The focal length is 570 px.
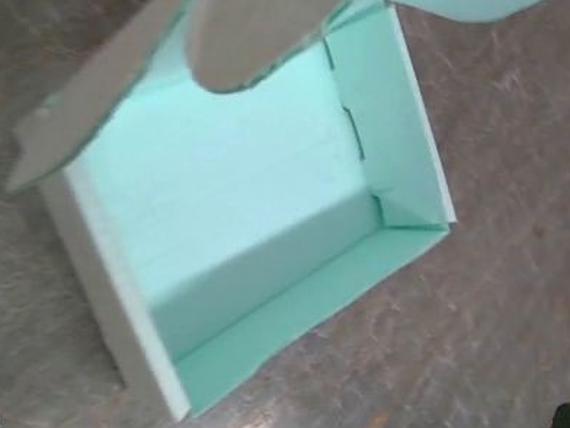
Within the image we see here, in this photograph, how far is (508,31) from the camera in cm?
37.1

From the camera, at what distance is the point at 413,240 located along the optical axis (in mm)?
261

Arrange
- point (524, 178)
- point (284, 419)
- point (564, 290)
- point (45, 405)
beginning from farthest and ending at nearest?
point (564, 290) > point (524, 178) > point (284, 419) > point (45, 405)

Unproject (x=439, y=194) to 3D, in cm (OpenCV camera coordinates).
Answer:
(6.8, -0.9, 25.3)

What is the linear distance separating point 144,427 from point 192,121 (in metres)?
0.117

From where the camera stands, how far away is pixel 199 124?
0.227 meters

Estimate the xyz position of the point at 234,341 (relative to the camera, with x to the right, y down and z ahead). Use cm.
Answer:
(-1.9, 4.9, 21.9)

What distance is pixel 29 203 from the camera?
187 mm

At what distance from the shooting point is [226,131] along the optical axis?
0.235 meters

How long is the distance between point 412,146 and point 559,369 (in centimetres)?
23.4

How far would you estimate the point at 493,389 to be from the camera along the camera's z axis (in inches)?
13.61

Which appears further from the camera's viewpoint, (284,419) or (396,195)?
(396,195)

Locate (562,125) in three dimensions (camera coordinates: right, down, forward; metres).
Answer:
(0.196, -0.062, 0.409)

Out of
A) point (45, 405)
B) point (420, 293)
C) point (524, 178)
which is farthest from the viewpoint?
point (524, 178)

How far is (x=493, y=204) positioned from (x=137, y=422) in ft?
0.807

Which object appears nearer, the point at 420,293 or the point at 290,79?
the point at 290,79

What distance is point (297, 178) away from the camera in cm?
25.6

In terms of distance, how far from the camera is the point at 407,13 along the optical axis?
0.308m

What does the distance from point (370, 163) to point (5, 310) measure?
0.171 m

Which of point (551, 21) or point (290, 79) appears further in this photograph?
point (551, 21)

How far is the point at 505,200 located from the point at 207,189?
21.4cm

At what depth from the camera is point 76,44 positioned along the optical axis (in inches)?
7.80

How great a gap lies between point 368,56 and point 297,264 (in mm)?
97
